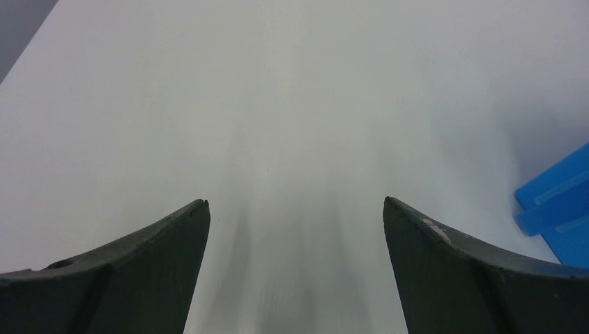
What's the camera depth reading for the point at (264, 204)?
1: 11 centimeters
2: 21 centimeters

2

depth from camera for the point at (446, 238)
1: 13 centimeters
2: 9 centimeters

2

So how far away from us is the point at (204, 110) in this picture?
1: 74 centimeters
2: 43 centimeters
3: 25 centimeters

3

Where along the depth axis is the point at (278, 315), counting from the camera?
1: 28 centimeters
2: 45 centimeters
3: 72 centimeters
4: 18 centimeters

4

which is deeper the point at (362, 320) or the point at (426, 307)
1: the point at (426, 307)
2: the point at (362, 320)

2

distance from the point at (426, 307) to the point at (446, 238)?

3 centimeters

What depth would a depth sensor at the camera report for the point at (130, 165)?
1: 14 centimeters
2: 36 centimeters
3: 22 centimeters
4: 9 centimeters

3

